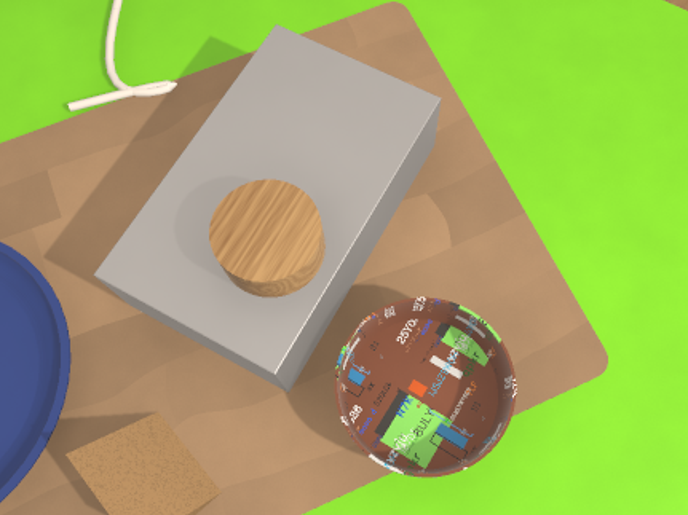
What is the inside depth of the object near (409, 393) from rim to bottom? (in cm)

2.2

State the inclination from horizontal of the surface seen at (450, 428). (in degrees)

0

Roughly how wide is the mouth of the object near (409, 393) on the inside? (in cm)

8.3

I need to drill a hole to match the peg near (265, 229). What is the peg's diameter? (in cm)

5.0

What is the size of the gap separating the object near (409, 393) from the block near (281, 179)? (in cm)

1.8

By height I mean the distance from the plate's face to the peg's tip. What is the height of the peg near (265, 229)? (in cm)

2.1

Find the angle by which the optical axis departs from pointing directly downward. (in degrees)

22

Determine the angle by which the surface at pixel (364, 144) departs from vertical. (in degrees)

90

